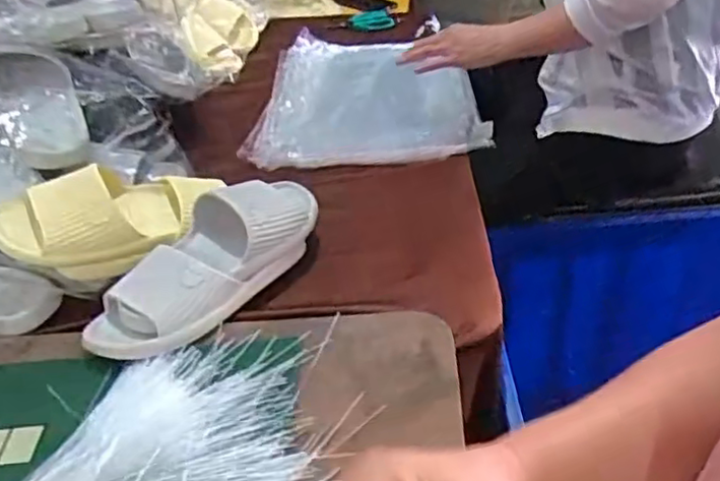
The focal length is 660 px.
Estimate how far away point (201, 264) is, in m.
0.698
